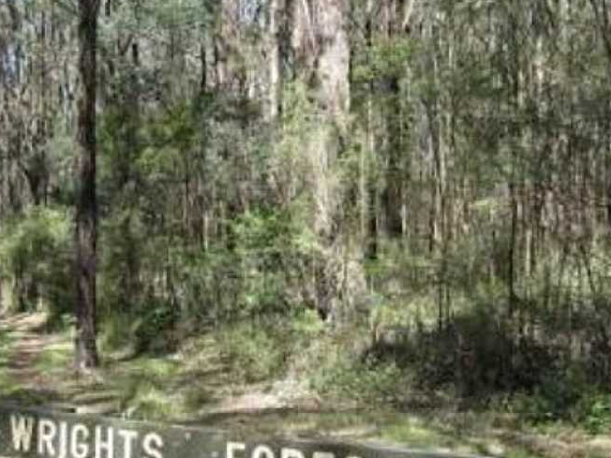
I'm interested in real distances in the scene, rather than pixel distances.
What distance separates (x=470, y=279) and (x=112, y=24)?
27163mm

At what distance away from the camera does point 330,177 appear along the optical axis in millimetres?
16359

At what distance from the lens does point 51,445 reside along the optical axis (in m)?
6.46

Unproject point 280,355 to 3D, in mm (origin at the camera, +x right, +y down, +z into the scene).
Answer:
(-360, 1833, 17492)

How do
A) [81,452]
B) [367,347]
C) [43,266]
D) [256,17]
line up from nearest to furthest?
[81,452], [367,347], [43,266], [256,17]

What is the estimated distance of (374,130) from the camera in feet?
53.3

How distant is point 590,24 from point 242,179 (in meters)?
8.33

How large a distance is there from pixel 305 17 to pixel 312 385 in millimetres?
6521

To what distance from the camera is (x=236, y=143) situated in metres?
22.5

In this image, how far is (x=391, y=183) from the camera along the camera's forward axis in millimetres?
16254

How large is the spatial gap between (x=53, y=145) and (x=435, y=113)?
26388mm

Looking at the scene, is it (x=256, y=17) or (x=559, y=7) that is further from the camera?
(x=256, y=17)

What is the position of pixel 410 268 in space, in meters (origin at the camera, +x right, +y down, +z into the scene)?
(1.35, 0.50, 15.50)

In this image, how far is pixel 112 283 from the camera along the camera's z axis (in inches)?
969

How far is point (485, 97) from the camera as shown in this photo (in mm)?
14924

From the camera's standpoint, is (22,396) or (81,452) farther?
(22,396)

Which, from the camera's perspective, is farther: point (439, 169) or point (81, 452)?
point (439, 169)

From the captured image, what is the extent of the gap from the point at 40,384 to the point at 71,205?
16.5m

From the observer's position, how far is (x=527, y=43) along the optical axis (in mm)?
15189

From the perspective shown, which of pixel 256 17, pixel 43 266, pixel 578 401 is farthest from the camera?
pixel 256 17

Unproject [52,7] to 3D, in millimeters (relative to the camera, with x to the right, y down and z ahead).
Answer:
(-9971, -8771, 47478)

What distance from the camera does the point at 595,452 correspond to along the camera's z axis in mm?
11771

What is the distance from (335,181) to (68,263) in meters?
16.1
